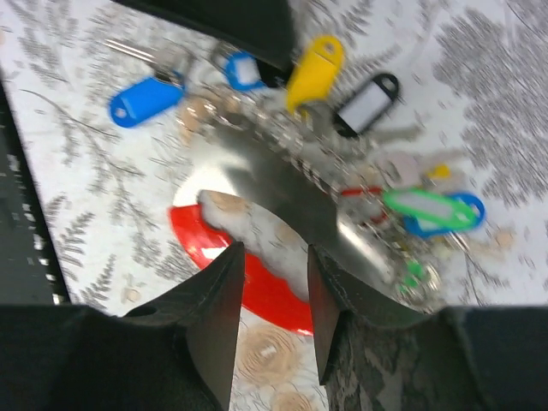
Should a planner that only sees the right half of the picture be able to grasp the blue tag near (151, 96)? no
If you're looking at the blue tag near (151, 96) in the image and want to look at the yellow tag near (317, 70) next, which way do you shift your gaze, left or right? right
